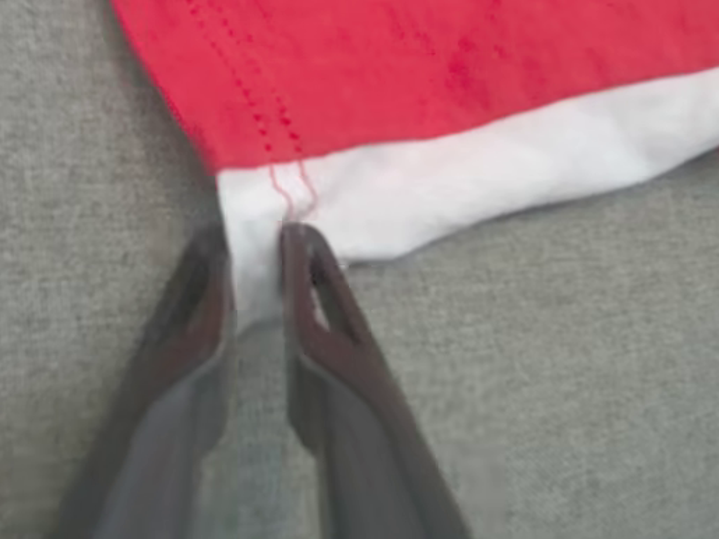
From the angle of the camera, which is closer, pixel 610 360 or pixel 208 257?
pixel 208 257

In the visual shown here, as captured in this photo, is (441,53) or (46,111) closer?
(46,111)

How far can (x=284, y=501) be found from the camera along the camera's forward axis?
0.10 m

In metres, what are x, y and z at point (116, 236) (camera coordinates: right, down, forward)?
(-0.035, -0.005, 0.093)

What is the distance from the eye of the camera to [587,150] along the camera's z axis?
0.14 metres

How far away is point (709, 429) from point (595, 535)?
0.131ft

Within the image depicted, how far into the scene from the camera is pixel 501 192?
12.8 centimetres

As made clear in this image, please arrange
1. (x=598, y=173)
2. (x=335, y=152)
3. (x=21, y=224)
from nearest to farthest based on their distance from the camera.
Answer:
(x=21, y=224) < (x=335, y=152) < (x=598, y=173)

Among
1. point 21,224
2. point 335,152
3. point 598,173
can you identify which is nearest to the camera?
point 21,224

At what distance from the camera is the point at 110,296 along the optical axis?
9.1cm

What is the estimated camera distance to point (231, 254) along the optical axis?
0.321ft

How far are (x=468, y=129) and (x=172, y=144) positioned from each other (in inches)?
2.17

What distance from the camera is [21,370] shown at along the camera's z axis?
84mm

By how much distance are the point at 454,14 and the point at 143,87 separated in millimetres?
60

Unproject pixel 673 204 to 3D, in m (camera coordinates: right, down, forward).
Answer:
(0.068, -0.015, 0.162)

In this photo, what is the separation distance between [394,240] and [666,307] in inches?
2.72

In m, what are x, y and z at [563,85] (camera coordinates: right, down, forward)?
(0.037, -0.035, 0.133)

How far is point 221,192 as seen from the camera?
0.10 m

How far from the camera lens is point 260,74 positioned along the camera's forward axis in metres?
0.10

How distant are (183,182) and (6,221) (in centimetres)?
2.7

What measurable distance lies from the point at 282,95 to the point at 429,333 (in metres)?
0.05

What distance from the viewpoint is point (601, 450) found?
13.9 cm
